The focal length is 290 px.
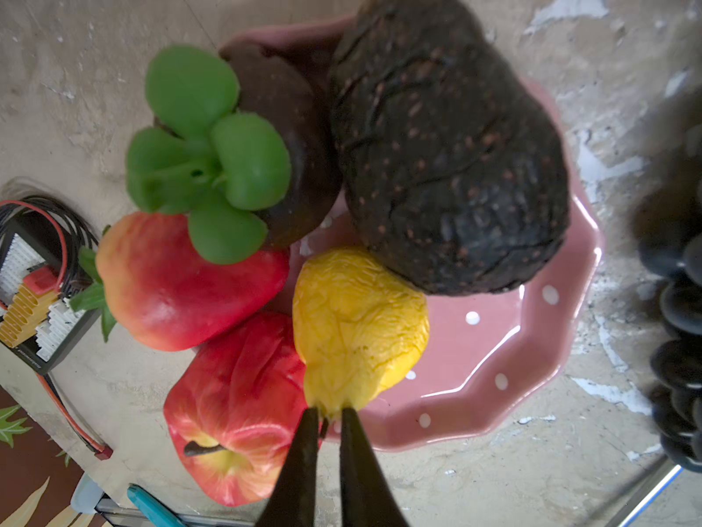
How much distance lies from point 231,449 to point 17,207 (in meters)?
0.192

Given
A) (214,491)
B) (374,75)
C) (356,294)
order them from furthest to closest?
1. (214,491)
2. (356,294)
3. (374,75)

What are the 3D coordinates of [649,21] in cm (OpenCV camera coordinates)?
(9.1, -7.0, 9.8)

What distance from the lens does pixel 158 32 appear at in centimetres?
12.0

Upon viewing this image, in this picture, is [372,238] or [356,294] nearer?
[372,238]

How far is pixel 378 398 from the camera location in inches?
7.01

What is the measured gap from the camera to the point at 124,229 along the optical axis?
0.106 metres

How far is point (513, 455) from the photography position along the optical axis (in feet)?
0.630

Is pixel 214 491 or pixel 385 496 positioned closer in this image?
pixel 385 496

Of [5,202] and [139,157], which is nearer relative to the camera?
[139,157]

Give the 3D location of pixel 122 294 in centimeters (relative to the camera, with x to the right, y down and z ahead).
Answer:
(-8.5, 1.1, 10.3)

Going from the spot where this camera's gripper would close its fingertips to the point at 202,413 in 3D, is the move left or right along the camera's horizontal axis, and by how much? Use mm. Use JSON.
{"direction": "left", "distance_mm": 49}

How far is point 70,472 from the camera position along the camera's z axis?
374mm

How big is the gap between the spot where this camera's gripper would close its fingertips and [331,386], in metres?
0.016

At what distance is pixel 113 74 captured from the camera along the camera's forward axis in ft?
0.427

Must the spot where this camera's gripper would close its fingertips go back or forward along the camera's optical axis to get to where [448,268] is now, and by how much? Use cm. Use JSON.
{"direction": "back", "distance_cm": 2.0}

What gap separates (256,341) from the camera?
0.127m

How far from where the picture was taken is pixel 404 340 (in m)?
0.101

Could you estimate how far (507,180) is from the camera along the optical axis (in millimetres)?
64

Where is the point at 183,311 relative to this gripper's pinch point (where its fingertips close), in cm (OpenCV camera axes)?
(-5.8, -3.2, 1.5)

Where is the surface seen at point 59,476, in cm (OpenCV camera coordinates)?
(-38.5, 26.3, 36.1)

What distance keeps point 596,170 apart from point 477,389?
104mm

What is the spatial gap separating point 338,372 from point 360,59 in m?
0.078

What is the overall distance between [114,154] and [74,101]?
0.093 ft

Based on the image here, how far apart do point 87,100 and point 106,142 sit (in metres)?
0.019

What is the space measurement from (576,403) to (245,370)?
0.171m

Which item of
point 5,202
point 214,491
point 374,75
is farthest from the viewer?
point 5,202
